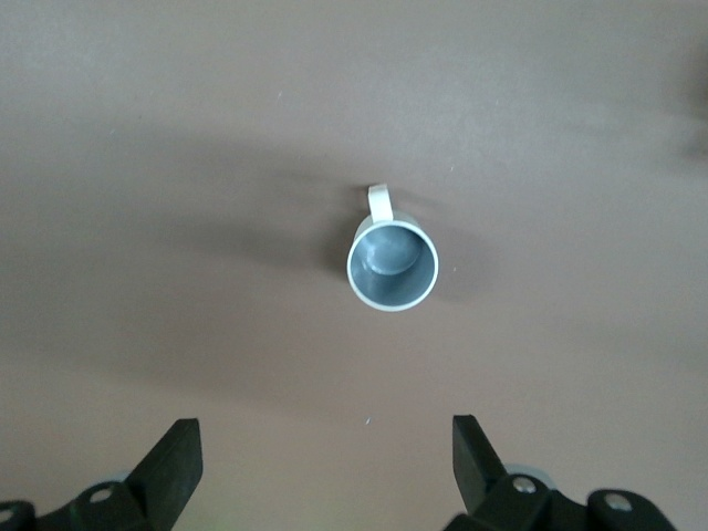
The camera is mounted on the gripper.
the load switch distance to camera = Not in the image
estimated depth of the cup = 48 centimeters
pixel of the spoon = Spoon not visible
